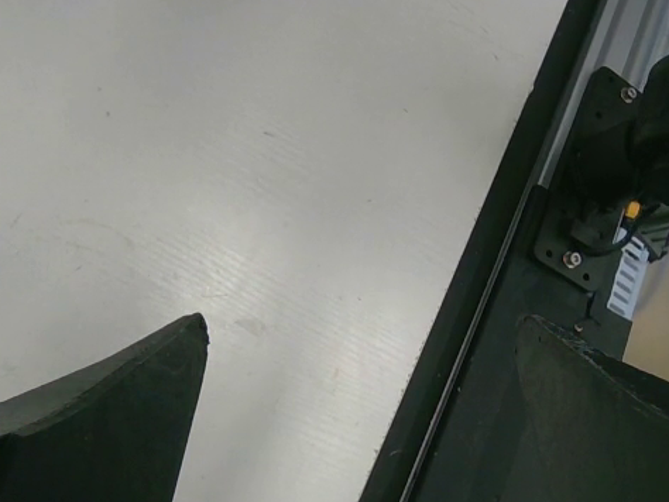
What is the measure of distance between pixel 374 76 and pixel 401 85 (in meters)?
0.022

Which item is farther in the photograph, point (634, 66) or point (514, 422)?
point (634, 66)

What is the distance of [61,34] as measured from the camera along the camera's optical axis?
0.354 metres

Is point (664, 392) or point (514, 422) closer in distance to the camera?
point (664, 392)

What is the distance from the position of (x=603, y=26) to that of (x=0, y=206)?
50.8cm

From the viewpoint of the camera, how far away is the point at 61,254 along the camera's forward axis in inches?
13.14

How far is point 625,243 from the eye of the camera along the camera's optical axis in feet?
1.480

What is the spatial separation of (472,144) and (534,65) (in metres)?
0.102

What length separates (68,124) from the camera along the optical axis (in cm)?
34.7

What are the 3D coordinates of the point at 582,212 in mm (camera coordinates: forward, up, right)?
(442, 32, 203)

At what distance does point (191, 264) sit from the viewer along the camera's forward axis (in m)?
0.355

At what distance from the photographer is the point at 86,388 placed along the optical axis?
0.316 ft

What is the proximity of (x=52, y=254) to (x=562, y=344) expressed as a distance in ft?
1.003

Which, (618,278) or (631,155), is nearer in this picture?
(631,155)

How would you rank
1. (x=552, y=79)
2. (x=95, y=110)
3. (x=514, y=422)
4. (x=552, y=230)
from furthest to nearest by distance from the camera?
1. (x=552, y=79)
2. (x=552, y=230)
3. (x=514, y=422)
4. (x=95, y=110)

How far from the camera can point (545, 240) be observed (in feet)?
1.406

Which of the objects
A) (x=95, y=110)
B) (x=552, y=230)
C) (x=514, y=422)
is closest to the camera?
(x=95, y=110)

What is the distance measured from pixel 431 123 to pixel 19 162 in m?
0.279

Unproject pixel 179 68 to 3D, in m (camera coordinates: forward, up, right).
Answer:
(0.373, 0.120, -0.102)

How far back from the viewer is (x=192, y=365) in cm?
14.0

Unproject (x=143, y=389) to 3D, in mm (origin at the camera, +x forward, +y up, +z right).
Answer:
(109, -27, -37)

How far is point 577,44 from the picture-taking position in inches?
19.34

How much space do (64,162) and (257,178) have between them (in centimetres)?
11.7
